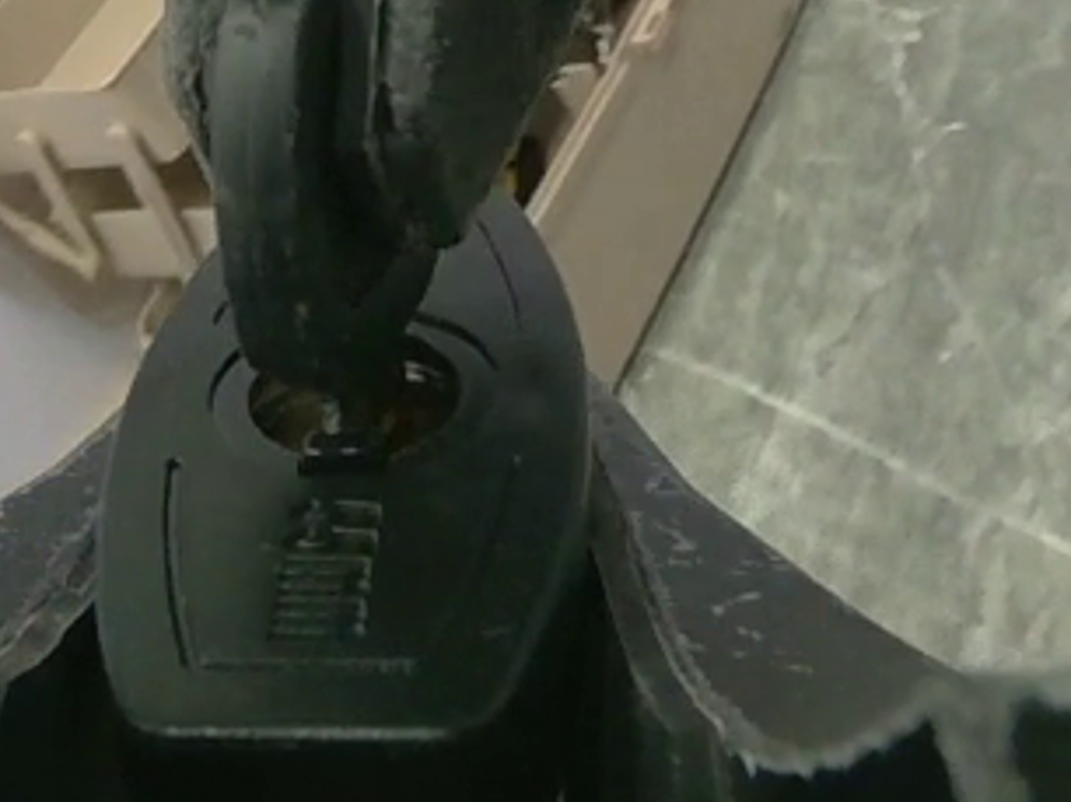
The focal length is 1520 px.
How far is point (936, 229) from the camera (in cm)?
64.0
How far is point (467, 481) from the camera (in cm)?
9.5
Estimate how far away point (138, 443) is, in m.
0.097
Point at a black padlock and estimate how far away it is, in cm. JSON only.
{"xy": [344, 544], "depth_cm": 9.2}
